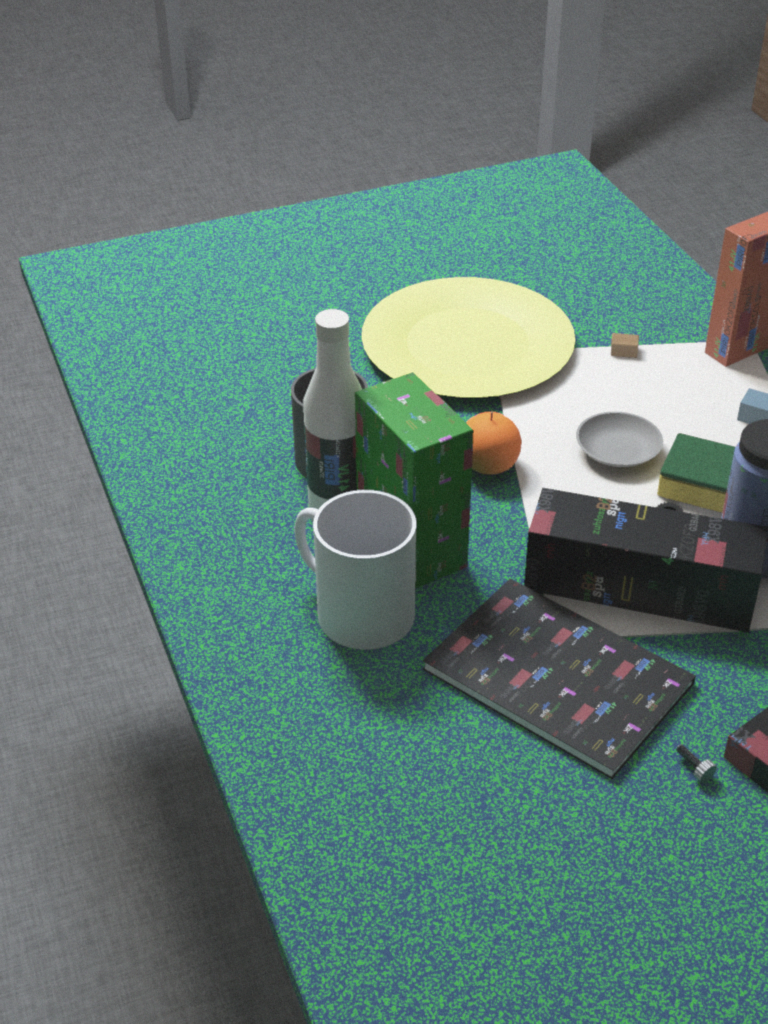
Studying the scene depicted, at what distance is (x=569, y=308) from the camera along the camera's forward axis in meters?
1.739

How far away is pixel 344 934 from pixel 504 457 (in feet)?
1.805

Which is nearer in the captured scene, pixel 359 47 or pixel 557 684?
pixel 557 684

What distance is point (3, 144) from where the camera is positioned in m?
3.636

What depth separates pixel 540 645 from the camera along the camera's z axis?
1.300 m

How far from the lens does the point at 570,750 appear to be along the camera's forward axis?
1.218 meters

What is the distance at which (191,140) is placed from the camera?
364.7 cm

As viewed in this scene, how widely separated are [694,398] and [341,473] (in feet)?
1.462

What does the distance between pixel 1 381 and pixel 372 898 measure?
198.5 cm

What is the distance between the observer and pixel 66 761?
2.138m

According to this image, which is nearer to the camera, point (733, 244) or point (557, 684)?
point (557, 684)

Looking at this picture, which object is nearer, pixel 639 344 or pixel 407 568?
pixel 407 568

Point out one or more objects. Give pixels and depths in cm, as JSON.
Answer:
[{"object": "box", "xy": [419, 467], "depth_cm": 127.6}, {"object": "mug", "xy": [362, 584], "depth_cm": 126.0}]

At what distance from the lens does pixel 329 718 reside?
1.252m

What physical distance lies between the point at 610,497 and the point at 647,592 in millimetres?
169

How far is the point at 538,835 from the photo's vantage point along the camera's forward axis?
3.797ft

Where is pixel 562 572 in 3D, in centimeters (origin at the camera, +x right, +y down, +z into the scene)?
(16.6, 5.6, 133.9)

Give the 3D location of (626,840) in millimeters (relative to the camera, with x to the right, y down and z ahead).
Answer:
(194, 262, 1153)
